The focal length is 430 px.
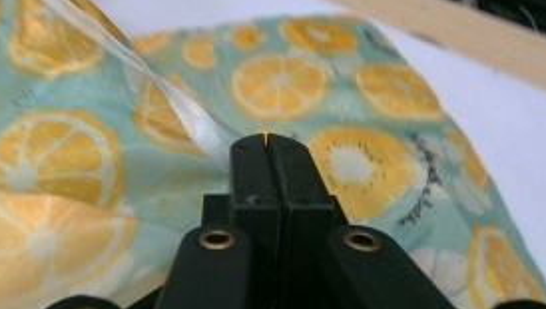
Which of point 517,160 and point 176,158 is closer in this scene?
point 176,158

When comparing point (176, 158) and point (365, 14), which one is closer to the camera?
point (176, 158)

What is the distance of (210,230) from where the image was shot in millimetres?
74

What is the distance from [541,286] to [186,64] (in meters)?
0.193

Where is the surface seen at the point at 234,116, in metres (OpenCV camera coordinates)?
(-0.020, -0.019, 0.211)

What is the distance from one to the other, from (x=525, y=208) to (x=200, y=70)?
0.176m

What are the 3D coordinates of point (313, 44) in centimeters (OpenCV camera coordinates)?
(2.3, -6.3, 25.3)

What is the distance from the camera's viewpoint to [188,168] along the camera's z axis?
0.172m

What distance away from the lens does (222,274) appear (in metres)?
0.063

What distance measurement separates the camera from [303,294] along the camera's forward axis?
0.270 feet

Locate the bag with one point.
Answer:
(38, 158)

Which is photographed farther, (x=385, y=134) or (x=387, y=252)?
(x=385, y=134)

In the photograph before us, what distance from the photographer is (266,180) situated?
89 millimetres

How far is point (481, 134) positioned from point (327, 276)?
0.215 metres

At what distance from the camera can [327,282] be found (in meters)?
0.071

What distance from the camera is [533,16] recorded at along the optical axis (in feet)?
5.392

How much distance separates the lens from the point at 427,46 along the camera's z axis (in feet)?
0.999
